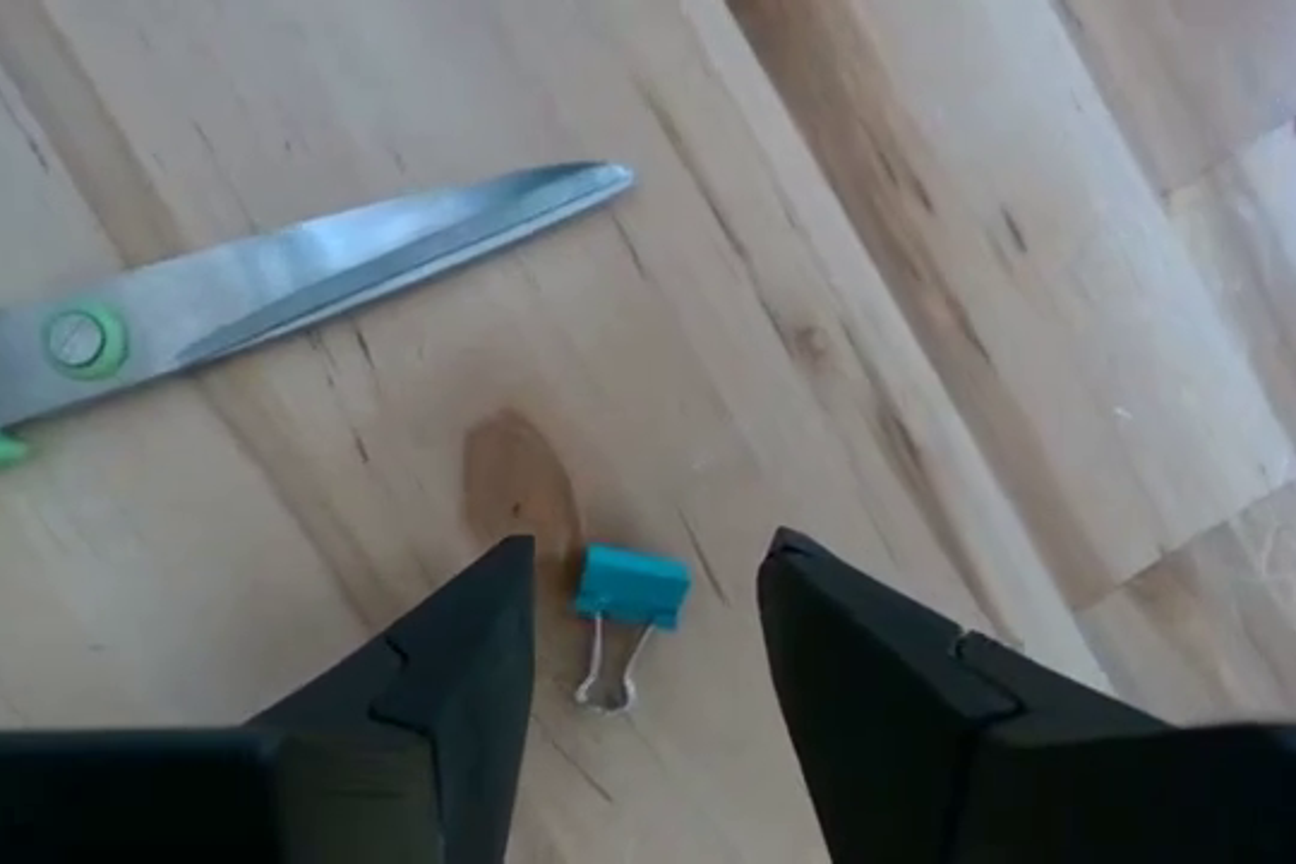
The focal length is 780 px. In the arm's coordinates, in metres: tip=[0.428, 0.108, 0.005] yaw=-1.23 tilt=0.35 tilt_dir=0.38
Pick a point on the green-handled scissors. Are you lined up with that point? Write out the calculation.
Green-handled scissors: pixel (116, 361)
Going straight down, the gripper lands at: (659, 560)
Error right in the image ≈ -0.077 m
Error up in the image ≈ 0.028 m
Image right, in the arm's axes = (cos(yaw), sin(yaw)) = (cos(-1.23), sin(-1.23)) = (0.334, -0.942)
Image up, in the arm's axes = (-sin(yaw), cos(yaw)) = (0.942, 0.334)
Move = error right × image right + error up × image up = -0.077 × (0.334, -0.942) + 0.028 × (0.942, 0.334) = (0.001, 0.082) m
Target = tip + move = (0.428, 0.108) + (0.001, 0.082) = (0.429, 0.190) m
Distance to move = √(0.001² + 0.082²) = 0.082 m
Lined up (within 0.02 m)? 0.082 ≥ 0.02, so no
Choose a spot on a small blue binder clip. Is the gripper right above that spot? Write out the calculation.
Small blue binder clip: pixel (630, 589)
Going straight down, the gripper lands at: (659, 560)
Error right in the image ≈ -0.005 m
Error up in the image ≈ -0.005 m
Image right, in the arm's axes = (cos(yaw), sin(yaw)) = (cos(-1.23), sin(-1.23)) = (0.334, -0.942)
Image up, in the arm's axes = (-sin(yaw), cos(yaw)) = (0.942, 0.334)
Move = error right × image right + error up × image up = -0.005 × (0.334, -0.942) + (-0.005) × (0.942, 0.334) = (-0.006, 0.003) m
Target = tip + move = (0.428, 0.108) + (-0.006, 0.003) = (0.422, 0.111) m
Distance to move = √((-0.006)² + 0.003²) = 0.007 m
Lined up (within 0.02 m)? 0.007 < 0.02, so yes
